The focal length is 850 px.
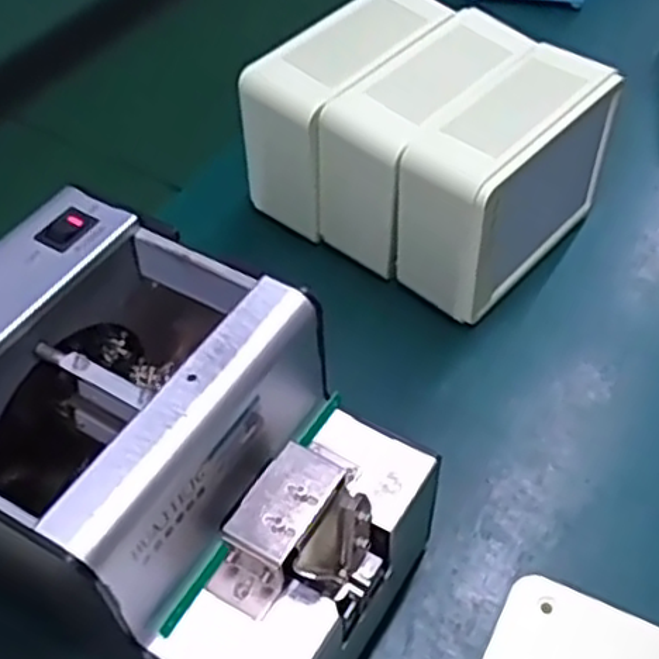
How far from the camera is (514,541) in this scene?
403mm

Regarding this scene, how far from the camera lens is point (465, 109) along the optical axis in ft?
1.481

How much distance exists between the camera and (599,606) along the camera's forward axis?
327 millimetres

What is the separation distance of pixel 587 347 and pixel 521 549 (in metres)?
0.136

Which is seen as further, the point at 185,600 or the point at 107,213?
the point at 107,213

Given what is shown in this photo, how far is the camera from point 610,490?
1.369 feet

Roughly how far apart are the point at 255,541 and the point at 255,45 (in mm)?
574

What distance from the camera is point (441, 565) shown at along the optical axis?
1.301 feet

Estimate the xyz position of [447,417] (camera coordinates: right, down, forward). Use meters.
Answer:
(0.064, 0.048, 0.451)

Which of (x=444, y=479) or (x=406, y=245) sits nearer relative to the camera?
(x=444, y=479)

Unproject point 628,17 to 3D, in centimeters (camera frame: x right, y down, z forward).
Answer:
(25.0, -25.9, 70.5)

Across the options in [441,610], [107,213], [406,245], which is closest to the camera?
[107,213]

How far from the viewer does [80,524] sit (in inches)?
10.07

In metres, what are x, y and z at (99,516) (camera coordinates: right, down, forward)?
(-0.069, 0.057, 0.258)

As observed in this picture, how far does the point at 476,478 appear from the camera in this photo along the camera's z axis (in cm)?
42.5

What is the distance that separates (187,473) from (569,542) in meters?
0.209

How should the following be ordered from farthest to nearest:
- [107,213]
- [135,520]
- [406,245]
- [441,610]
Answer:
[406,245]
[441,610]
[107,213]
[135,520]

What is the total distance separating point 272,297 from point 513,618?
0.524ft

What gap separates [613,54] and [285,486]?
544 millimetres

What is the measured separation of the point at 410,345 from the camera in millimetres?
481

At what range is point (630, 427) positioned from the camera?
443 mm

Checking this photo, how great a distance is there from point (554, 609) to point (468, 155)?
0.225 meters

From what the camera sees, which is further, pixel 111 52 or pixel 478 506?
pixel 111 52
